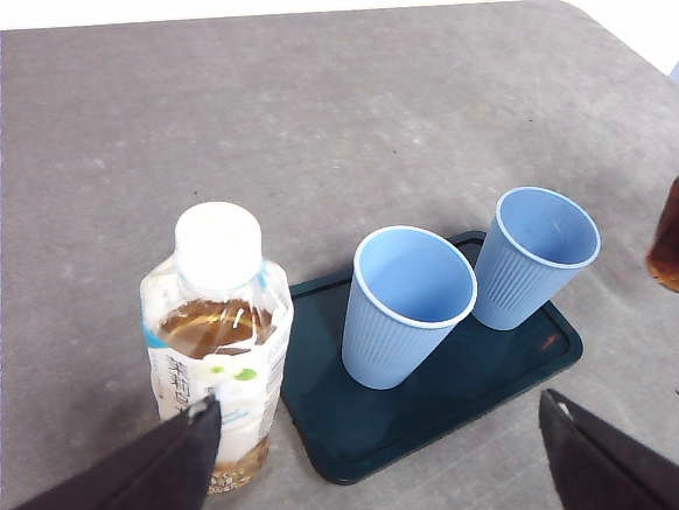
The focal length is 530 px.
The white cap at x=218, y=233 lies to the gripper's left.
To grasp the pale oolong bottle at x=216, y=300, the jaws have to slide left.
The approach depth from the fingertips to the white cap at x=218, y=233 is about 9 cm.
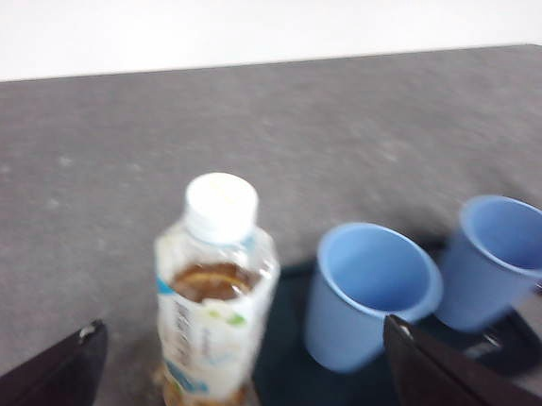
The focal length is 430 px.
The pale oolong bottle at x=217, y=268 lies to the gripper's left.
To grasp the white cap at x=222, y=202, the jaws have to slide left.
The approach depth from the fingertips to the white cap at x=222, y=202 is about 7 cm.
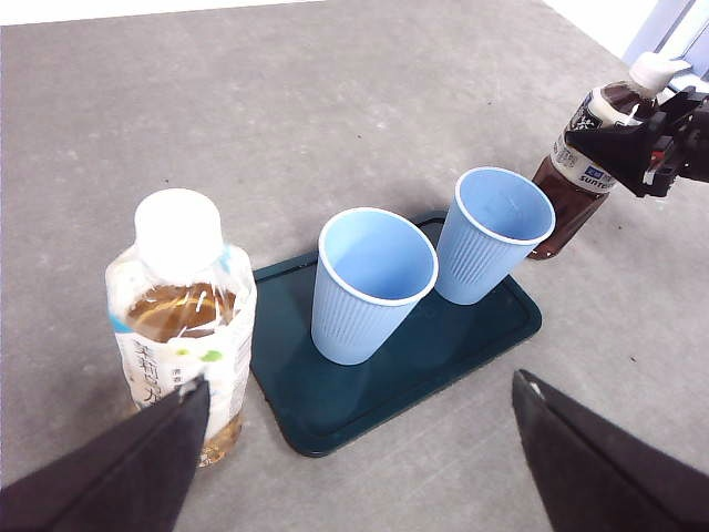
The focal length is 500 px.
The pale oolong bottle at x=181, y=287 lies to the gripper's left.
To grasp the white cap at x=178, y=224, the jaws have to slide left.
The approach depth from the fingertips to the pale oolong bottle at x=181, y=287 is about 8 cm.
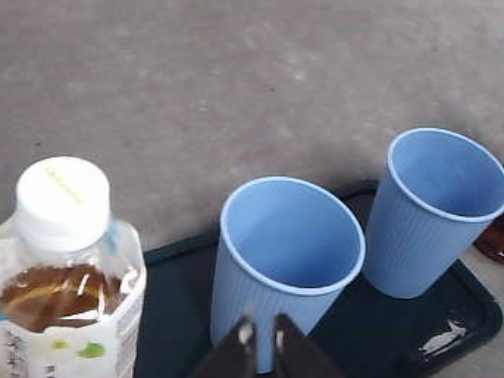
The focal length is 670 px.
The pale oolong bottle at x=59, y=269 lies to the gripper's left.
To grasp the white cap at x=63, y=193, the jaws have to slide left.
The approach depth from the fingertips to the white cap at x=63, y=193 is about 11 cm.
